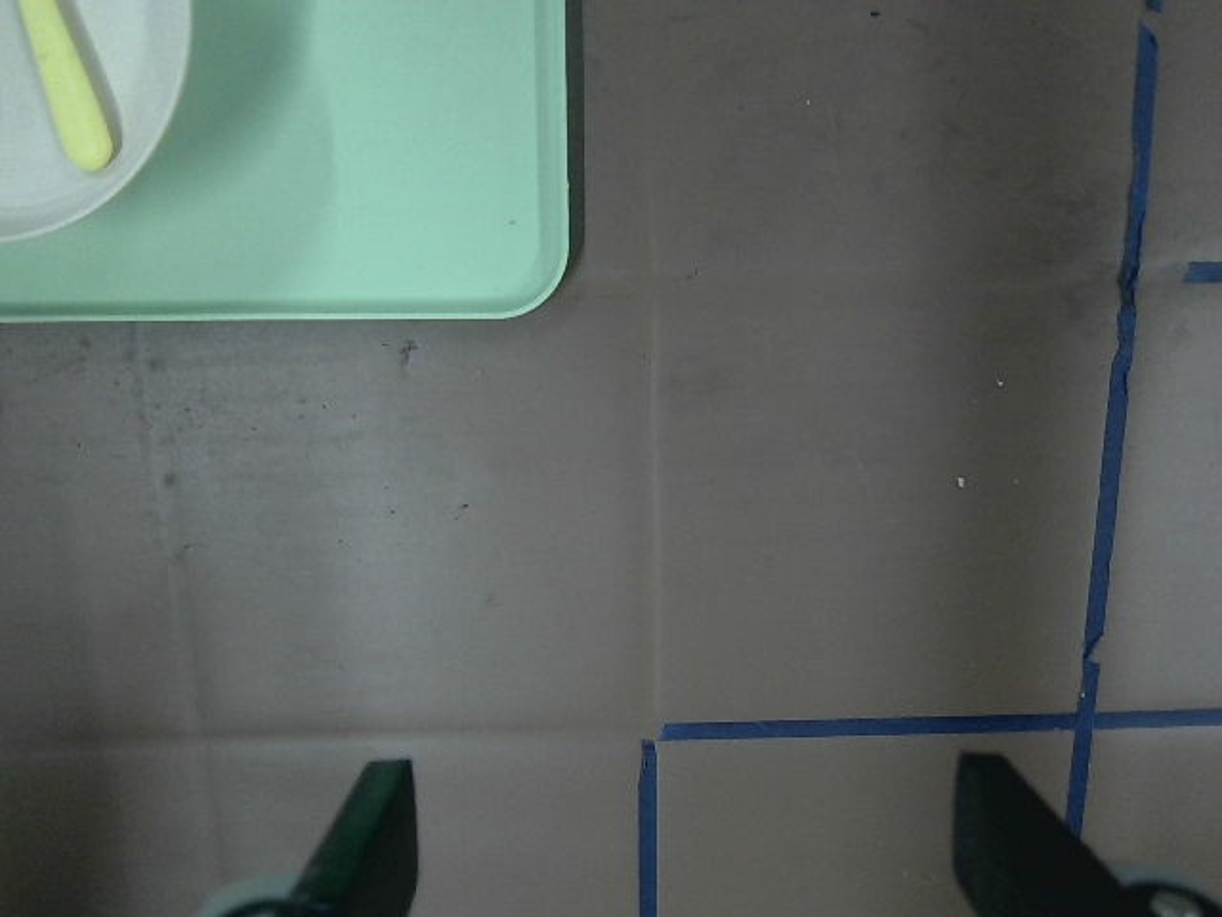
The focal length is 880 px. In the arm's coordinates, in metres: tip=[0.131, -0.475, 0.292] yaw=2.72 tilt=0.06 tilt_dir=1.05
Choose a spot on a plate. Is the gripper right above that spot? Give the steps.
Plate: at (134, 42)
Spot straight below the gripper: (643, 486)
Gap right in the picture ~ -0.233 m
Gap up in the picture ~ 0.213 m
Picture right, in the arm's axes = (cos(yaw), sin(yaw)) = (cos(2.72), sin(2.72)) = (-0.912, 0.409)
Picture up, in the arm's axes = (-sin(yaw), cos(yaw)) = (-0.409, -0.912)
Move = gap right * picture right + gap up * picture up = -0.233 * (-0.912, 0.409) + 0.213 * (-0.409, -0.912) = (0.125, -0.290) m
New position = tip + move = (0.131, -0.475) + (0.125, -0.290) = (0.256, -0.765) m
Distance to move = sqrt(0.125**2 + (-0.290)**2) = 0.316 m
Lined up (within 0.02 m)? 0.316 >= 0.02, so no
